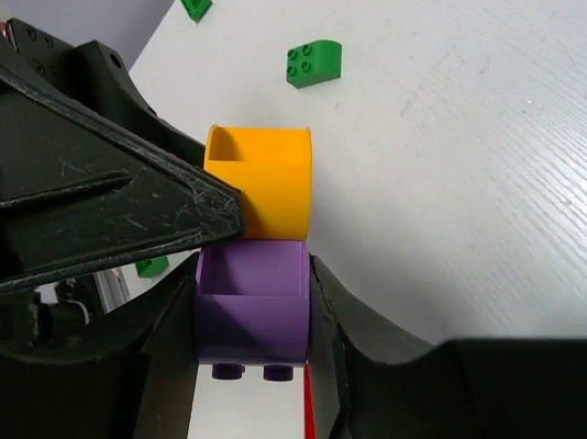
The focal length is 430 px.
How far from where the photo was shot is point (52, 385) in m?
0.04

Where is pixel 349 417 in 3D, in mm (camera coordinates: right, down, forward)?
(8, 29, 64)

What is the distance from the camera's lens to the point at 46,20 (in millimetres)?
543

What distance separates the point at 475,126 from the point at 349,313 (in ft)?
0.85

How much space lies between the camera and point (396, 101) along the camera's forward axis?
0.35 meters

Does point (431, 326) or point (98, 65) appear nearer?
point (98, 65)

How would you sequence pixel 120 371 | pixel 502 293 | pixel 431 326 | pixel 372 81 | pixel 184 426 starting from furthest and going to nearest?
pixel 372 81
pixel 431 326
pixel 502 293
pixel 184 426
pixel 120 371

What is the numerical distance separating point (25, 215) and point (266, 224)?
7.1 centimetres

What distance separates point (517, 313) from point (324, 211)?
16.5 cm

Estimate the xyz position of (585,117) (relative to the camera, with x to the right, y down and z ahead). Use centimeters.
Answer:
(18.0, -6.3, 27.1)

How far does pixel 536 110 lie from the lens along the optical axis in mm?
287

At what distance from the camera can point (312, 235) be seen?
1.246 ft

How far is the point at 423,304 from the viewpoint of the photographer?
0.31 m

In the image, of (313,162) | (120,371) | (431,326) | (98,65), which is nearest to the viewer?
(120,371)

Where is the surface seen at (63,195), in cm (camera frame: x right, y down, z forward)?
(-6.6, -0.7, 11.9)

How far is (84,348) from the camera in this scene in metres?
0.07

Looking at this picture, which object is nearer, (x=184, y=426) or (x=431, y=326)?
(x=184, y=426)

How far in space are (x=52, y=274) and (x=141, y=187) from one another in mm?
34

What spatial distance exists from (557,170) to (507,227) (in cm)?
4.6

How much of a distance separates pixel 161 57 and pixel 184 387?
21.50 inches

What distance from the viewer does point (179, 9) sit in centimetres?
55.0

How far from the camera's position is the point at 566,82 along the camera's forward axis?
0.914ft

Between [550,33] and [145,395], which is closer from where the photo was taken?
[145,395]
